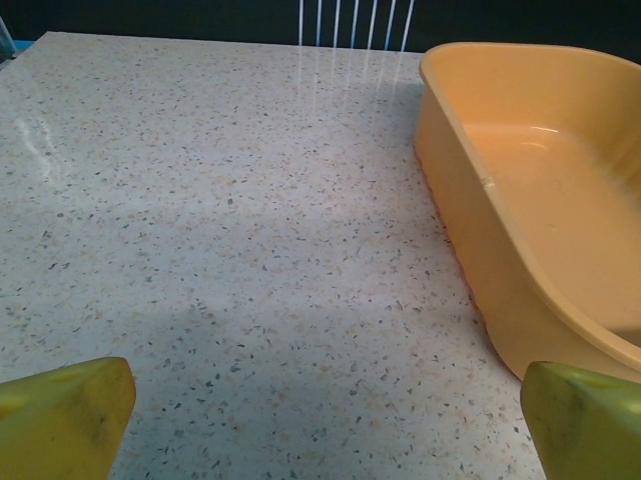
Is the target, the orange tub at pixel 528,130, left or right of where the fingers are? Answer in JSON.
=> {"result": "right"}
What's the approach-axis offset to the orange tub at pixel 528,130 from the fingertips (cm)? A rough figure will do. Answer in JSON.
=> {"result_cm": 25}
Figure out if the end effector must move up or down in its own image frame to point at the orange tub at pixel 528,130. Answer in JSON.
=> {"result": "up"}
